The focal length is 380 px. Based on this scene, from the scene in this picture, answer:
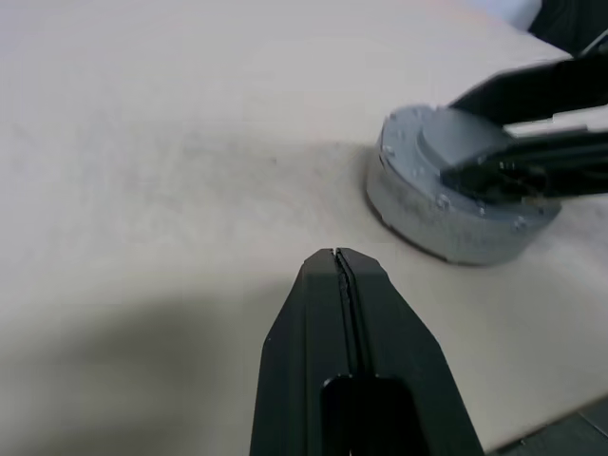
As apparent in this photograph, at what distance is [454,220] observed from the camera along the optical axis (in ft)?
0.506

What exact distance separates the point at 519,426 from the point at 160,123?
0.205 m

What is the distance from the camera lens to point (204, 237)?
0.487 ft

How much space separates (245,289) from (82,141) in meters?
0.110

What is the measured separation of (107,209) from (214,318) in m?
0.065

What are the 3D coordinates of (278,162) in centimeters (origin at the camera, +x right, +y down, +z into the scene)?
(-1.4, -3.5, 19.6)

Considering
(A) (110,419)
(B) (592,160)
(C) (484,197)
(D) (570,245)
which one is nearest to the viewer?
(A) (110,419)

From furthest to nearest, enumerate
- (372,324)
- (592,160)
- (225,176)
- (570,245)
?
(570,245) > (225,176) > (592,160) > (372,324)

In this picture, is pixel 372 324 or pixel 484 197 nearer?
pixel 372 324

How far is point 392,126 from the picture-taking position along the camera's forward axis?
0.186m

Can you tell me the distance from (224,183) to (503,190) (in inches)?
4.70

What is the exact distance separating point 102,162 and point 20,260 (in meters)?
0.058

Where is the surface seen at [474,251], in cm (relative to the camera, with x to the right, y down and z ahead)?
(7.4, 1.0, 16.3)

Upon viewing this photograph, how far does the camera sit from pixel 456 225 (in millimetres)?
155

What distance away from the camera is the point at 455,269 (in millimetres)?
170

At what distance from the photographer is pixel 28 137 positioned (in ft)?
0.546

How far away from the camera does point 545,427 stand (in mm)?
125

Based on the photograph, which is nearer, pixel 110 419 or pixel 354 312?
pixel 354 312

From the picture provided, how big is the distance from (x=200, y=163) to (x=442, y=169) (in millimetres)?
112

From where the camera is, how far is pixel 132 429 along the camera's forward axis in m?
0.096

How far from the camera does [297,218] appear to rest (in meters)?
0.169

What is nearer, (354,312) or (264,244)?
(354,312)

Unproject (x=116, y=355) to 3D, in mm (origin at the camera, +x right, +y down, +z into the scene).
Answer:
(-56, 38, 110)
